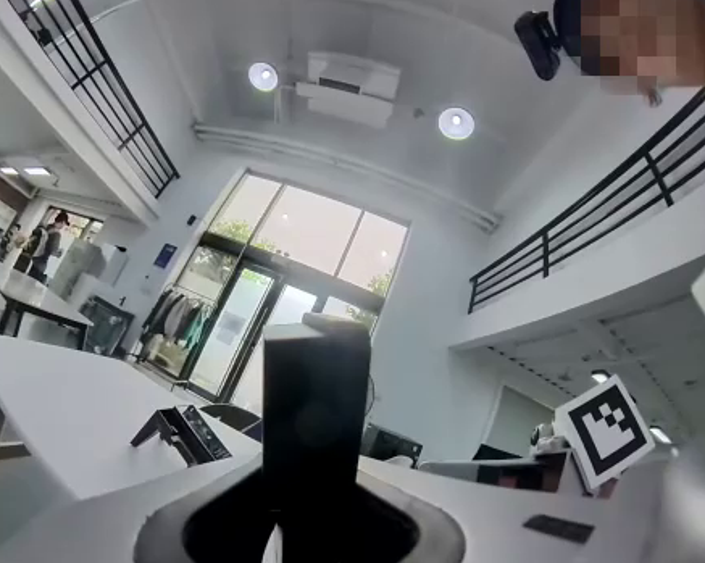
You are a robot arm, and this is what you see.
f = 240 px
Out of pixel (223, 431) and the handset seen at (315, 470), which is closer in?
the handset seen at (315, 470)
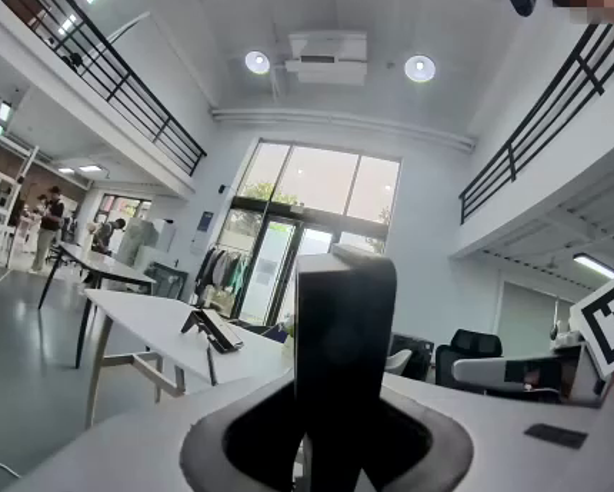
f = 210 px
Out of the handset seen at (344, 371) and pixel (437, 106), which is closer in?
the handset seen at (344, 371)
